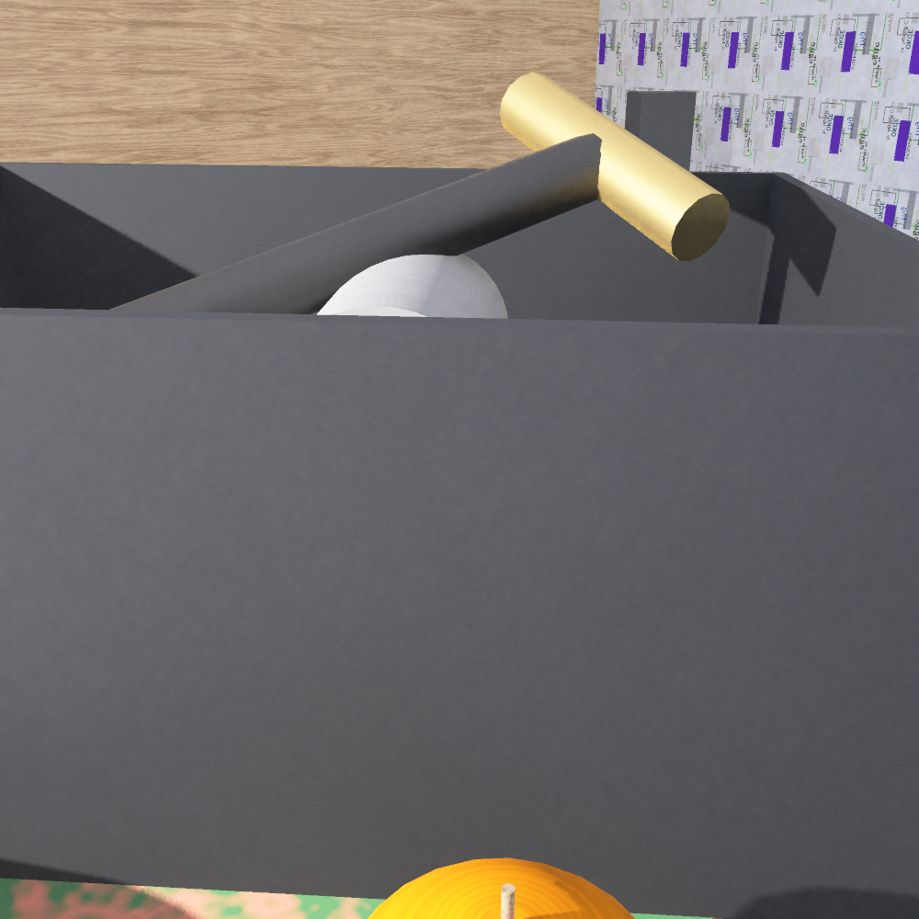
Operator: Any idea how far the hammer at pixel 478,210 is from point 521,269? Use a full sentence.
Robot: The segment joining the hammer at pixel 478,210 and point 521,269 has a length of 15.6 centimetres.
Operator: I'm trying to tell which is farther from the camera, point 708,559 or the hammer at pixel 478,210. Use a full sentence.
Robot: Measured from the camera, the farther of point 708,559 and the hammer at pixel 478,210 is the hammer at pixel 478,210.
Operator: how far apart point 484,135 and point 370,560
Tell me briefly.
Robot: Point 484,135 and point 370,560 are 424.6 centimetres apart.
